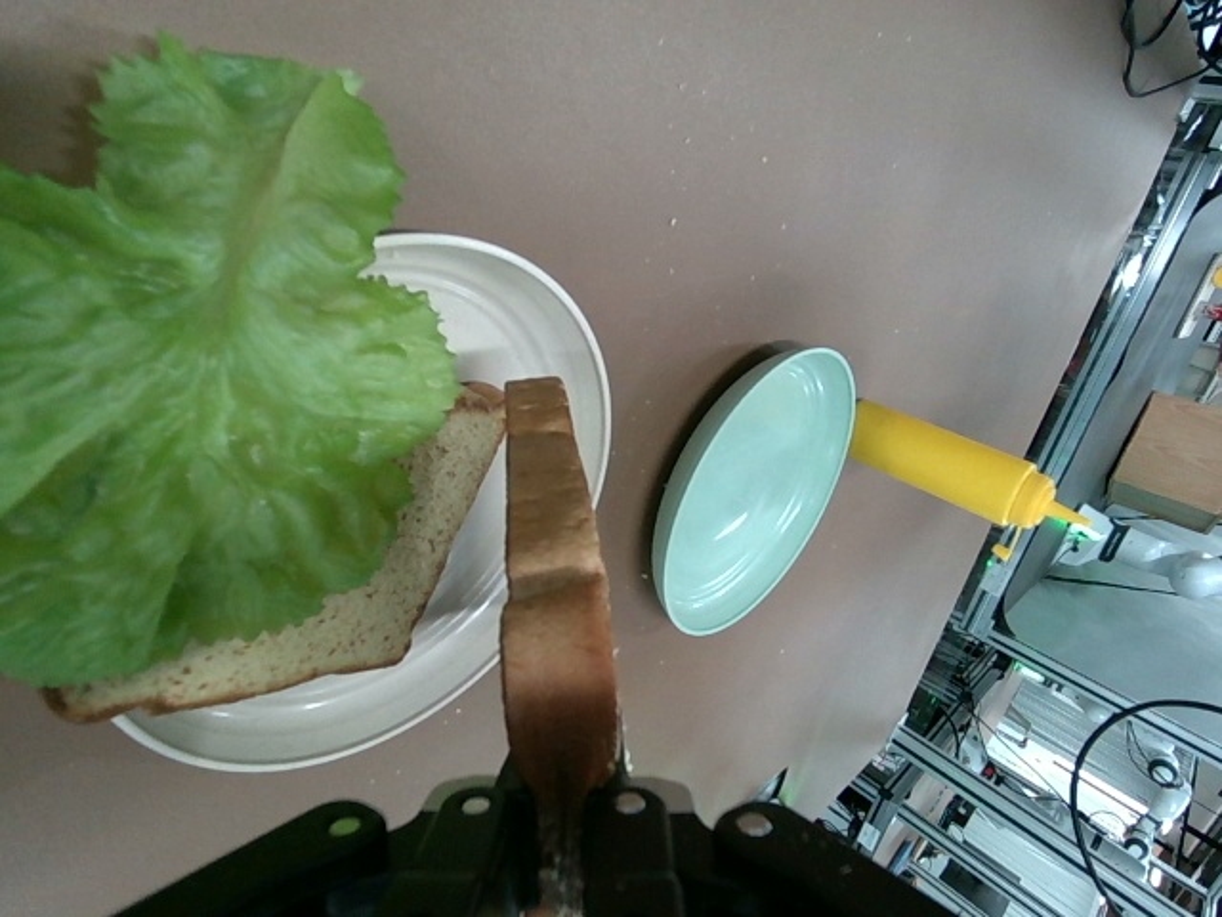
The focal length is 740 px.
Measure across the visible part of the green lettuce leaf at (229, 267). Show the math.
Physical size ≈ 14.8 cm
Edge pixels: (229, 56), (229, 637)
Size in pixels = 637 − 56 = 581 px
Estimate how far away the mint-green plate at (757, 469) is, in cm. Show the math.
Physical size ≈ 19.7 cm
Edge pixels: (680, 627), (819, 348)
Size in pixels = √((819 − 680)² + (627 − 348)²) = 312 px
Depth = focal length × physical size ÷ size in pixels = 740 × 19.7 ÷ 312 = 46.7 cm
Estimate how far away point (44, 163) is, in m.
0.172
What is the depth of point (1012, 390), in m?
1.015
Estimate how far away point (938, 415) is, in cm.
79.2
